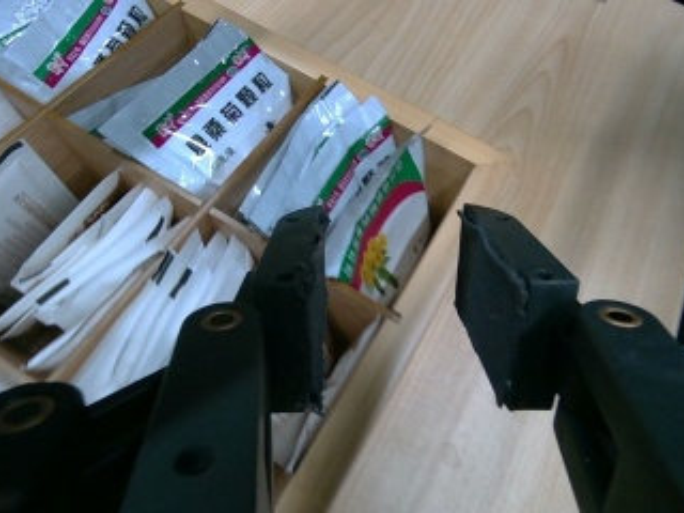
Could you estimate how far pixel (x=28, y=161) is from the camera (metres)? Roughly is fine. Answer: It's about 0.16 m away.
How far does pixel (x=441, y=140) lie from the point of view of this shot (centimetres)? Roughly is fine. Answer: Estimated at 17 cm.
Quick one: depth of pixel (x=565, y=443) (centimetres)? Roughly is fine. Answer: Looks like 8 cm.
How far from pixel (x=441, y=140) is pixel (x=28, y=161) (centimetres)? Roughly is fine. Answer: I'd say 14 cm.
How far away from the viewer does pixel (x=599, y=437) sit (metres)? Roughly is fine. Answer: Depth: 0.07 m.
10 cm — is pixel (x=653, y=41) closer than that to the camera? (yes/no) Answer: No
